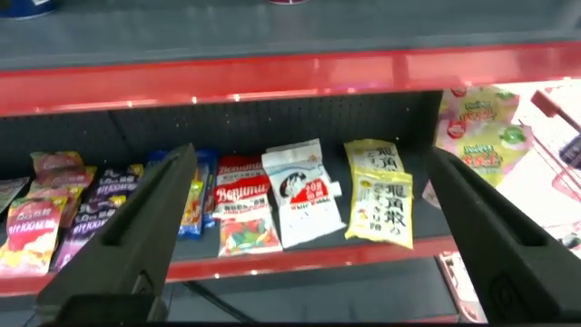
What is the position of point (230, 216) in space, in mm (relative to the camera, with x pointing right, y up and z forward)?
(-125, -98, 618)

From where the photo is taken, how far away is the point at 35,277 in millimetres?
574

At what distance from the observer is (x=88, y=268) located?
0.068 m

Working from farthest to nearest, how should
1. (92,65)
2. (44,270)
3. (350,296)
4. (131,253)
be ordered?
1. (350,296)
2. (44,270)
3. (92,65)
4. (131,253)

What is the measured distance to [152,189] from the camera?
9.5 cm

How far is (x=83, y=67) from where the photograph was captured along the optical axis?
282 mm

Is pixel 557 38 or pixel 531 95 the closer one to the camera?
pixel 557 38

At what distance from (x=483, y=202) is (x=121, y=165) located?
2.697ft

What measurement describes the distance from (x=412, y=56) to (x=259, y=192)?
1.382 feet

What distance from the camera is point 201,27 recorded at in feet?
1.107

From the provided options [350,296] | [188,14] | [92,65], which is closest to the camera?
[92,65]

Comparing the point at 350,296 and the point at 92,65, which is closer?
the point at 92,65

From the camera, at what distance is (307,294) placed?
926 mm

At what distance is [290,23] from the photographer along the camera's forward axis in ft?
1.106

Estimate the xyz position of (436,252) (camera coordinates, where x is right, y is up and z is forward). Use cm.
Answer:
(31.2, -17.6, 63.6)

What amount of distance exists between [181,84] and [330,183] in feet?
1.461

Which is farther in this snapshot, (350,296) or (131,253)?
(350,296)

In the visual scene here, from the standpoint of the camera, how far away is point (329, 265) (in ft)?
2.071

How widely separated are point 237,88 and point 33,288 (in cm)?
61.9

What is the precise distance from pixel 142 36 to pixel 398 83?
27.9 cm

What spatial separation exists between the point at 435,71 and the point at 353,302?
0.797 meters

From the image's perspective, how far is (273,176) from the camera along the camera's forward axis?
666mm

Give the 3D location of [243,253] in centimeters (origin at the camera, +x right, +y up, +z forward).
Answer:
(-9.2, -16.6, 58.8)
